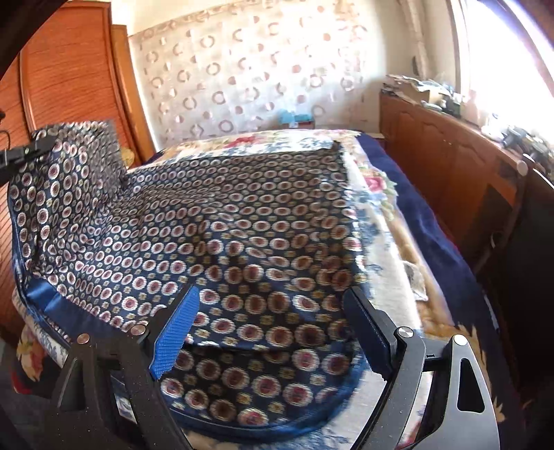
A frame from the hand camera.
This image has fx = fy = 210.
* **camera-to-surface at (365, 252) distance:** 17.4cm
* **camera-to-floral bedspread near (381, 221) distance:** 20.0cm
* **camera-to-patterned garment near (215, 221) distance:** 20.7cm
